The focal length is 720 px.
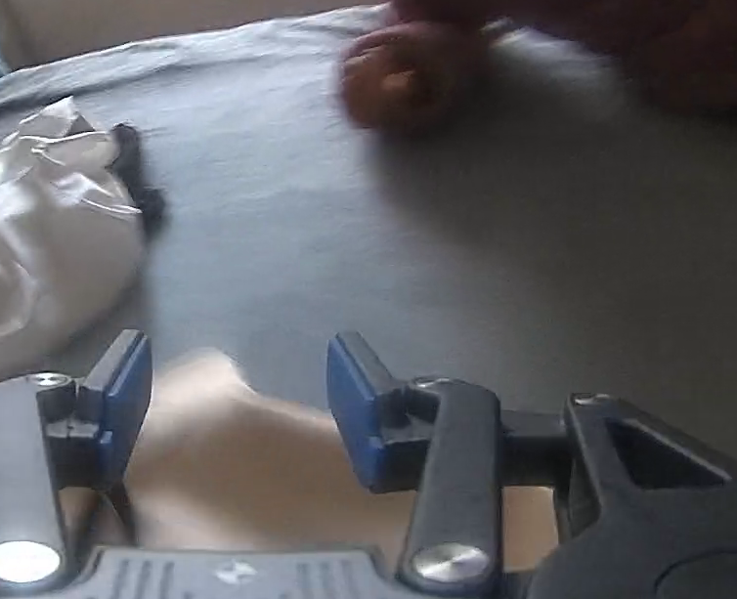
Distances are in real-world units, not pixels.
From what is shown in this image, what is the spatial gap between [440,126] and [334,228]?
0.478ft

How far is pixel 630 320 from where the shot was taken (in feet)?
1.428

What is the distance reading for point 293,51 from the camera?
78.9 centimetres

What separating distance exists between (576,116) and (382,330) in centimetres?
26.9

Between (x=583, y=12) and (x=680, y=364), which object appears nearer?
(x=680, y=364)

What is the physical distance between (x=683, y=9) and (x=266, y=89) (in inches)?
16.97

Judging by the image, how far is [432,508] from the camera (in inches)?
2.84

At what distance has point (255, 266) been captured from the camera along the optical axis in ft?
1.788

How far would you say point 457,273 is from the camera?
495mm

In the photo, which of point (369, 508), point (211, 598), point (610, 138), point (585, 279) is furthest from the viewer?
point (610, 138)

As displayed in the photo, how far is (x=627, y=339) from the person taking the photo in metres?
0.426

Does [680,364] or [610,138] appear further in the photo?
[610,138]

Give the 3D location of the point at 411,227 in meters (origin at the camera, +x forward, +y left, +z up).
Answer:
(0.540, -0.032, 0.053)

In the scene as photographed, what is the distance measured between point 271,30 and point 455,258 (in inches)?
19.03

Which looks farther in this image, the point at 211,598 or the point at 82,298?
the point at 82,298

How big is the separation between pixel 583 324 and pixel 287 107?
395 mm

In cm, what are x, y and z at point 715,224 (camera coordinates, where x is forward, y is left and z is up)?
(47.2, -24.6, 4.4)

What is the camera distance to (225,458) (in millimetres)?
371

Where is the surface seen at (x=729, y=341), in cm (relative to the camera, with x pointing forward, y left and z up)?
(40.4, -21.9, -3.2)

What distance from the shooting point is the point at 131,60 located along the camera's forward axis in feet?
2.819

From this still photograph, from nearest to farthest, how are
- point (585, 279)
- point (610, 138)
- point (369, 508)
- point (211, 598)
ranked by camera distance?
point (211, 598) → point (369, 508) → point (585, 279) → point (610, 138)

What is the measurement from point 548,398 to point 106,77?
69.2cm

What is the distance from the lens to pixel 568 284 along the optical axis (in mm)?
467
